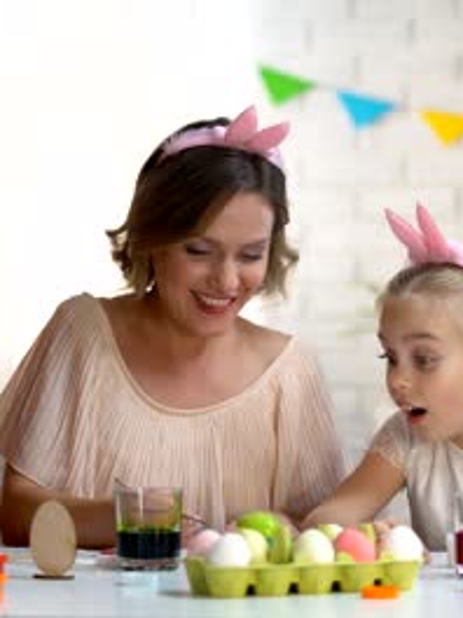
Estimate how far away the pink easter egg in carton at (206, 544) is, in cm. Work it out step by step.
Opposite edges: (211, 529), (193, 555)
Real span ≈ 3.6 cm
Apparent span = √((211 − 193)² + (555 − 529)²) = 32 px
Focal length ≈ 1960 px
Depth = focal length × real span ÷ apparent span = 1960 × 3.6 ÷ 32 = 220.5 cm
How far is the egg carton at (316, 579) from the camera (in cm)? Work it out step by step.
Opposite edges: (185, 575), (417, 578)
Real span ≈ 24.9 cm
Apparent span = √((417 − 185)² + (578 − 575)²) = 232 px
Depth = focal length × real span ÷ apparent span = 1960 × 24.9 ÷ 232 = 210.4 cm
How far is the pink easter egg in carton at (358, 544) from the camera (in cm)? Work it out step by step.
Opposite edges: (334, 545), (375, 545)
Real span ≈ 4.5 cm
Apparent span = 375 − 334 = 41 px
Depth = focal length × real span ÷ apparent span = 1960 × 4.5 ÷ 41 = 215.1 cm
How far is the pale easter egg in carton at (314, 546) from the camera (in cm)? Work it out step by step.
Opposite edges: (292, 550), (335, 550)
Real span ≈ 4.5 cm
Apparent span = 335 − 292 = 43 px
Depth = focal length × real span ÷ apparent span = 1960 × 4.5 ÷ 43 = 205.1 cm
